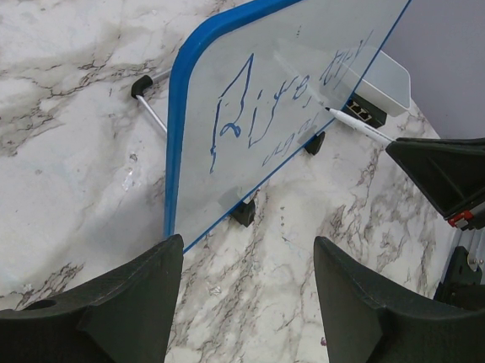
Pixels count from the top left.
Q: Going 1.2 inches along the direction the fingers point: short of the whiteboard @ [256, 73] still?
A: yes
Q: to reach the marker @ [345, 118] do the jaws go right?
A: yes
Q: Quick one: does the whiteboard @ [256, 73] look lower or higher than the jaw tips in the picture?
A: higher
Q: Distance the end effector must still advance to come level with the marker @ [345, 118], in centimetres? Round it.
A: 19
